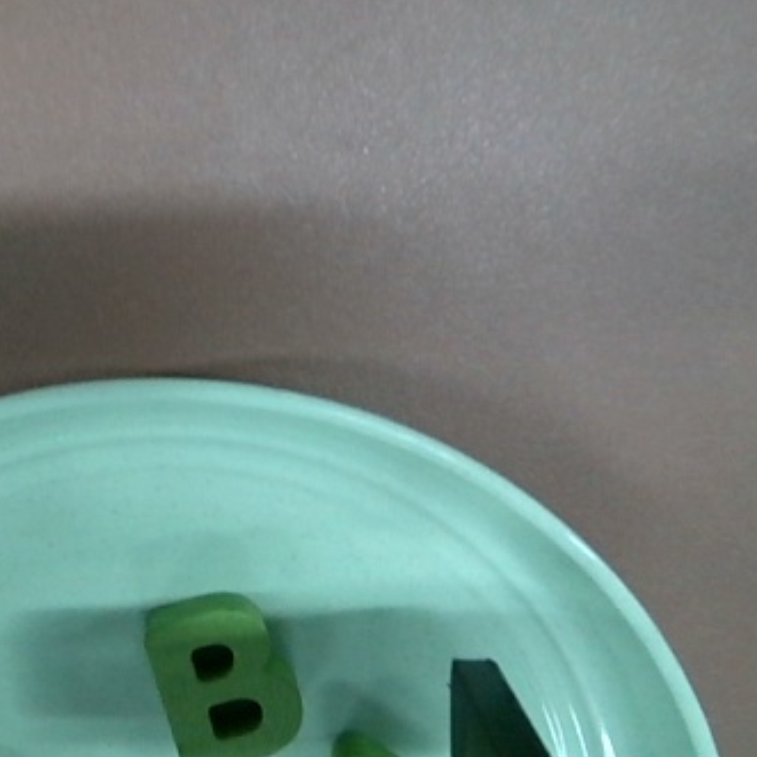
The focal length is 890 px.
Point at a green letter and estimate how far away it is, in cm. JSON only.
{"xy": [229, 694], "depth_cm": 15.9}
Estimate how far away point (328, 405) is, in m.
0.136
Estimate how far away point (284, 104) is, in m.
0.155
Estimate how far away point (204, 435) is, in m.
0.154
